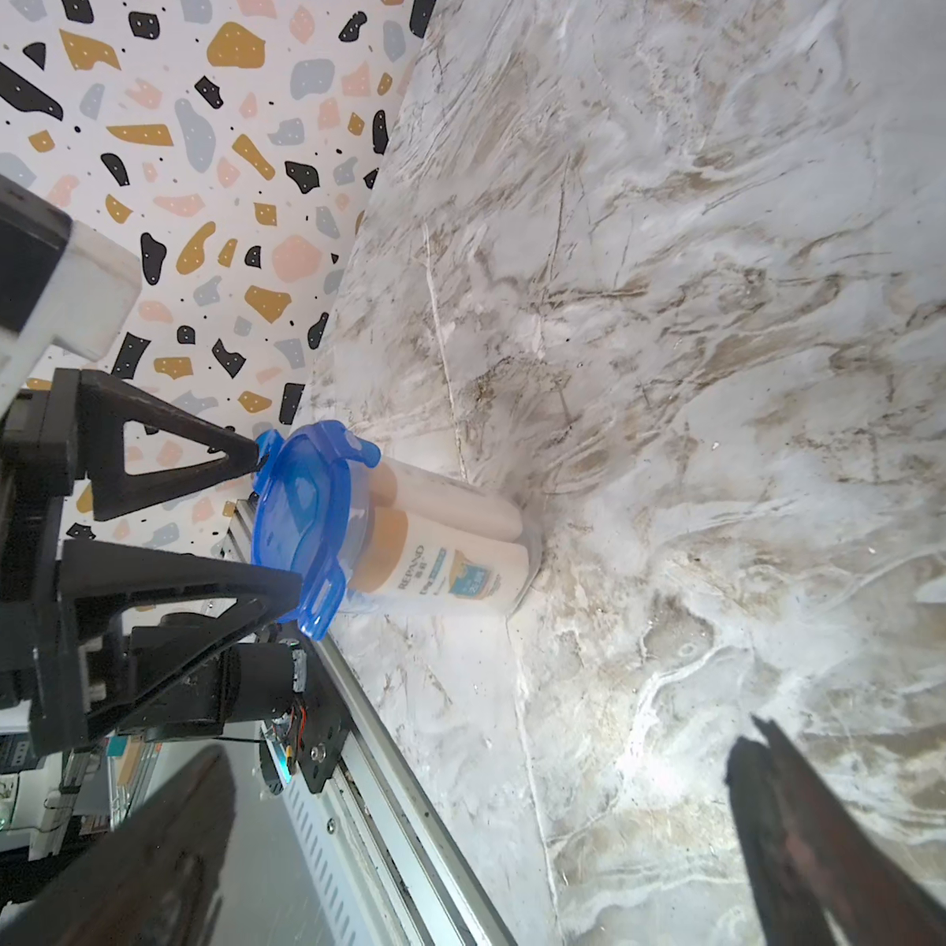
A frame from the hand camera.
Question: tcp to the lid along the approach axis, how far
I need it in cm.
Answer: 15.7

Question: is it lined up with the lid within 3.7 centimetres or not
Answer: no

